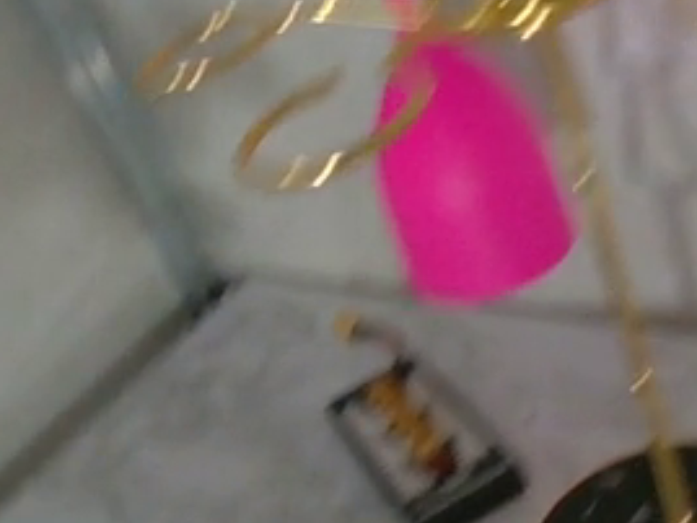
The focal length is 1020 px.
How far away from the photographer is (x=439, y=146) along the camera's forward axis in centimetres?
43.0

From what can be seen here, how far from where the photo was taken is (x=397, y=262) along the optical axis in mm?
748

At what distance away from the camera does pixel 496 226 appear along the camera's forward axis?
0.440m

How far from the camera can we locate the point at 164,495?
65.6cm

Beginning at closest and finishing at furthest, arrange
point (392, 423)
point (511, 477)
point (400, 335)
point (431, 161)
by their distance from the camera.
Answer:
point (431, 161) < point (511, 477) < point (392, 423) < point (400, 335)

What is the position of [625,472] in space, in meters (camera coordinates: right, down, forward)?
(0.139, 0.106, 0.501)

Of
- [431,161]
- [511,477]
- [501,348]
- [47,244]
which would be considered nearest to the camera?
[431,161]

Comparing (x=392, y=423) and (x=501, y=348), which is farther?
(x=501, y=348)

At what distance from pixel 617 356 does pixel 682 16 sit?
20.6cm

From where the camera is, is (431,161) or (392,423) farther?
(392,423)

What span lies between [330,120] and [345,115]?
0.054 ft

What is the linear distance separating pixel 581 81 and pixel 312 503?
28.4 centimetres

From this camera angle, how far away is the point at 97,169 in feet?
2.764

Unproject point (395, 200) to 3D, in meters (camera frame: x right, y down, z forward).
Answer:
(0.021, -0.026, 0.458)

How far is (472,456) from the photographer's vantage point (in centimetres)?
55.5

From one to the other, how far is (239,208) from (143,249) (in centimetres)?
11.1

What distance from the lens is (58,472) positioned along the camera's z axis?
0.725 m

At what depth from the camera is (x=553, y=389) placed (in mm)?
607

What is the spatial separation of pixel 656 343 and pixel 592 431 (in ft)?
0.258

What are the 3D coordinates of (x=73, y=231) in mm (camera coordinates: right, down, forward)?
(-220, -22, 830)

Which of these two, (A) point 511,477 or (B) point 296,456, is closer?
(A) point 511,477

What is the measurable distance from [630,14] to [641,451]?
217 millimetres

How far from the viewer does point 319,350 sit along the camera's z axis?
734 mm
